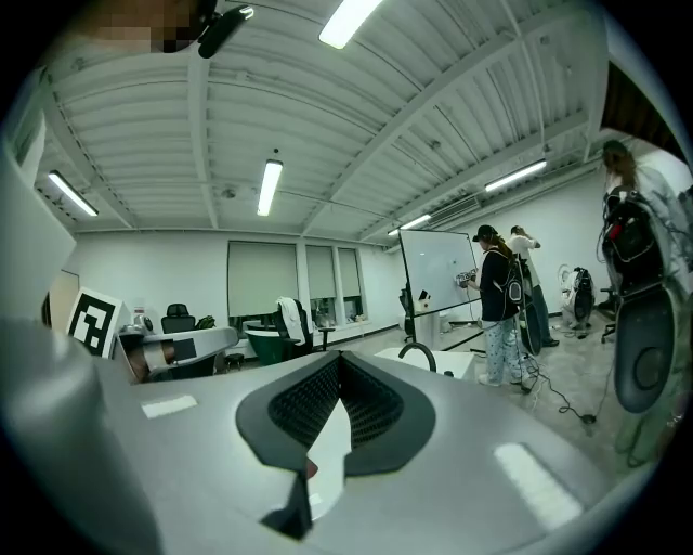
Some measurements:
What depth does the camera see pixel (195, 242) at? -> about 2.68 m
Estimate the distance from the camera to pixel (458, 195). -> about 2.86 m
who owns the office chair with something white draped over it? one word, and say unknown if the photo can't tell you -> unknown
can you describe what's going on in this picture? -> it's a fisheye view of a big room with white walls and a ribbed ceiling lit by long lights. a few people are over on the right, some wearing backpack-like gear, and one stands by a big white board. there are office chairs and windows with blinds toward the back, and a dark gripper is up close at the bottom.
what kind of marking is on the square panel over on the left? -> it has a blocky black and white pattern, like a fiducial marker.
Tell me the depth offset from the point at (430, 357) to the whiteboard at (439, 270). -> about 1.14 m
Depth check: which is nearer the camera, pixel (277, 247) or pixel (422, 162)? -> pixel (422, 162)
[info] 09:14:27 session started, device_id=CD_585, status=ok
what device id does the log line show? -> the device id in the log is CD_585.
